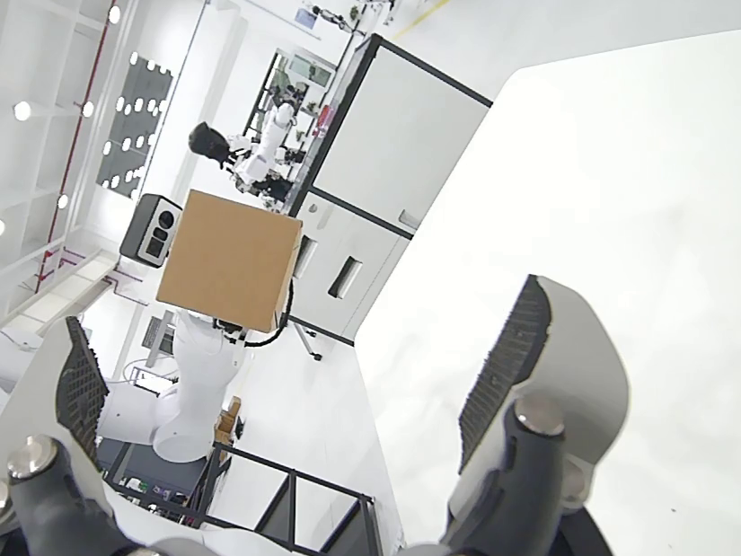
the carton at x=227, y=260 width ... 0.084 metres
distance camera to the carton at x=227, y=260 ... 0.289 metres
